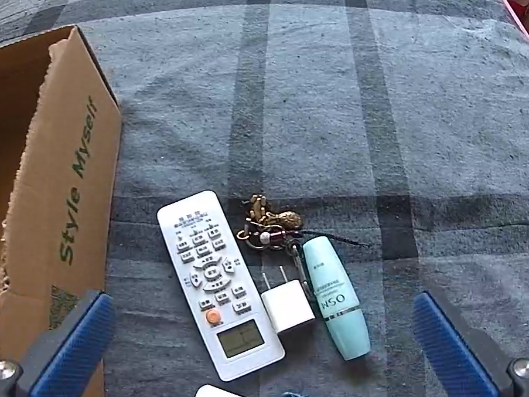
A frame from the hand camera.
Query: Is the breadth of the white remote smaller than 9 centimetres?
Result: yes
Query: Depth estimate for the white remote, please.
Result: 22.9 centimetres
